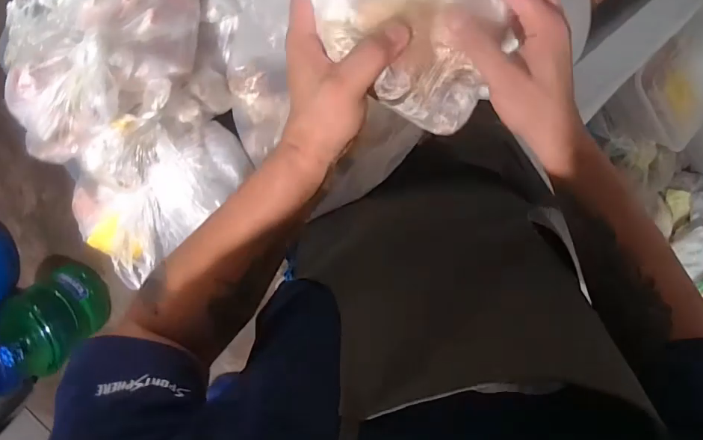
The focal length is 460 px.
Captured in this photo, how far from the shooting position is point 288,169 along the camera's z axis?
33.1cm

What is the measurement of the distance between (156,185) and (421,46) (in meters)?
0.369

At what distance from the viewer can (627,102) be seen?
0.732m

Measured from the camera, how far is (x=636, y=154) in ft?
3.239

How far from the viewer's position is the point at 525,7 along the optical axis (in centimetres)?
28.5

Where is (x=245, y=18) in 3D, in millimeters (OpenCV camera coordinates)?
(-131, -238, 507)

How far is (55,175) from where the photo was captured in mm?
1424

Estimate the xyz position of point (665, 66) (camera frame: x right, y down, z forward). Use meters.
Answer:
(0.585, -0.281, 0.684)

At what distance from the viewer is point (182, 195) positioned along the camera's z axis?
52.9cm

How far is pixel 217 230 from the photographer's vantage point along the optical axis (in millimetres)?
345

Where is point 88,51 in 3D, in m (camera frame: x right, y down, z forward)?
(-0.269, -0.162, 0.390)

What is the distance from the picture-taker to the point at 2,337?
113.6 centimetres

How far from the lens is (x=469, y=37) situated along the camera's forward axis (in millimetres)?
285
